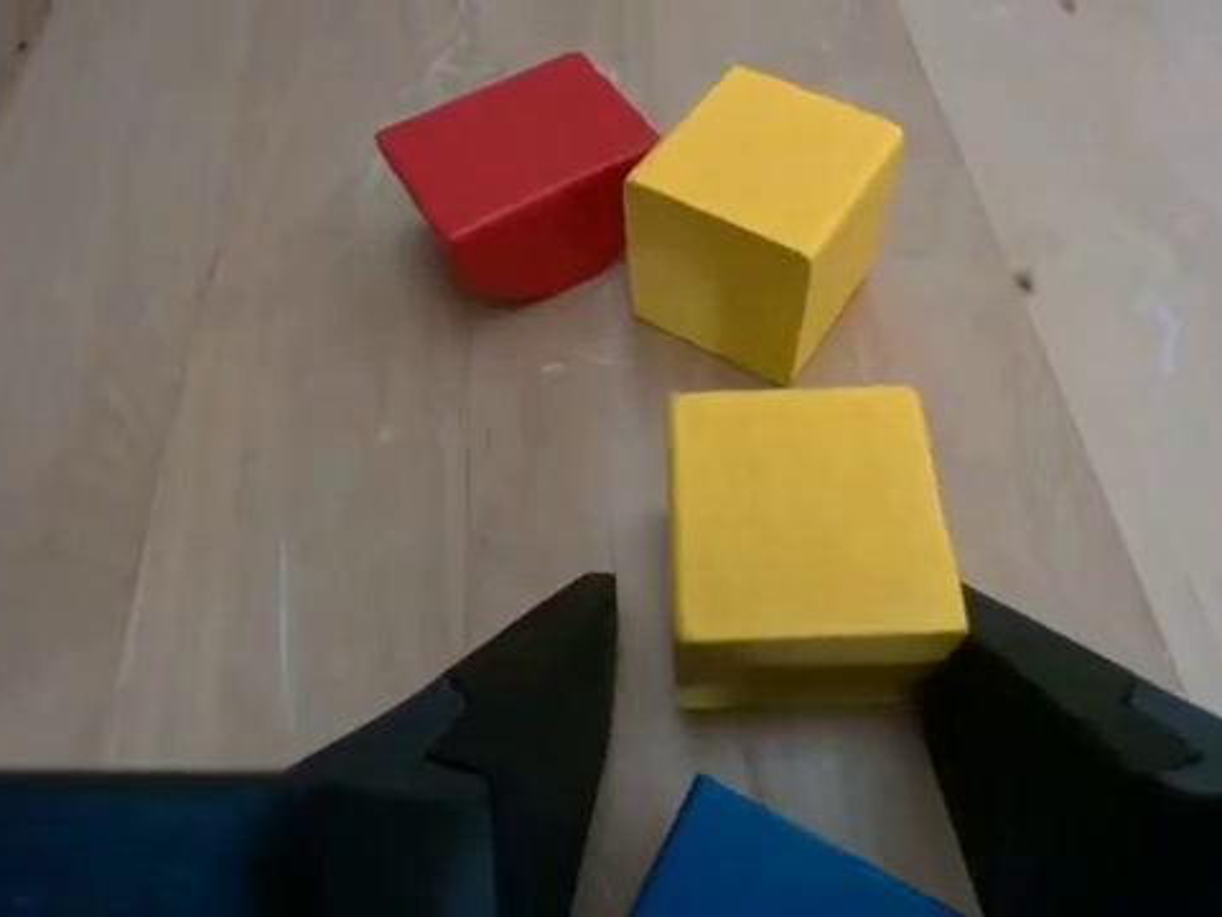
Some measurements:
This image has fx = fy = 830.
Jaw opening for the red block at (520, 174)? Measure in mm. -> 38 mm
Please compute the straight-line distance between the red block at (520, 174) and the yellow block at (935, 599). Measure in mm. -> 88 mm
